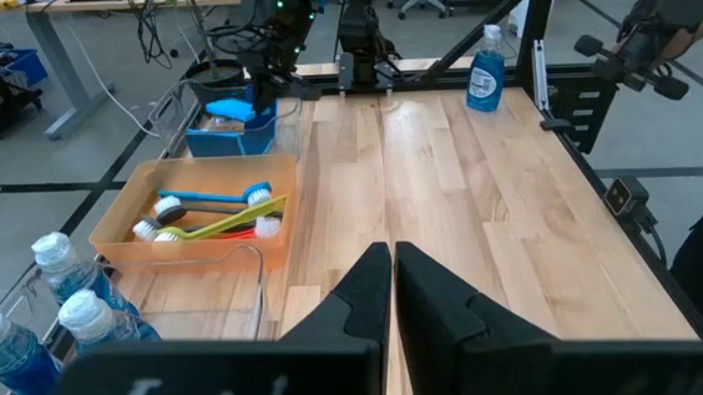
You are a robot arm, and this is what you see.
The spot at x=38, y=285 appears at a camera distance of 441 mm.
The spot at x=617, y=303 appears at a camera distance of 480 mm.
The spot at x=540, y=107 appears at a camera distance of 843 mm.
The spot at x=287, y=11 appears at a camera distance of 596 mm.
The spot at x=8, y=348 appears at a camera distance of 331 mm.
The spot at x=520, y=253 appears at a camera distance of 548 mm.
